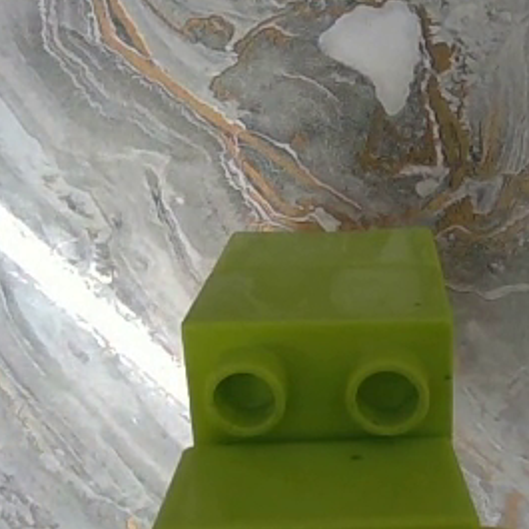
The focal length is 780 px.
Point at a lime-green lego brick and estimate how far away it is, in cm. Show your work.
Position in the image: (316, 334)
Opposite edges: (184, 340), (452, 331)
Span in the image = sqrt((452 - 184)^2 + (340 - 331)^2) = 268 px
Actual span: about 3.1 cm
Distance from the camera = focal length * actual span / span in the image = 780 * 3.1 / 268 = 9.0 cm
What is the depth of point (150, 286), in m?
0.173
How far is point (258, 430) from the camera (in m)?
0.089
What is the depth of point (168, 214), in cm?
16.8
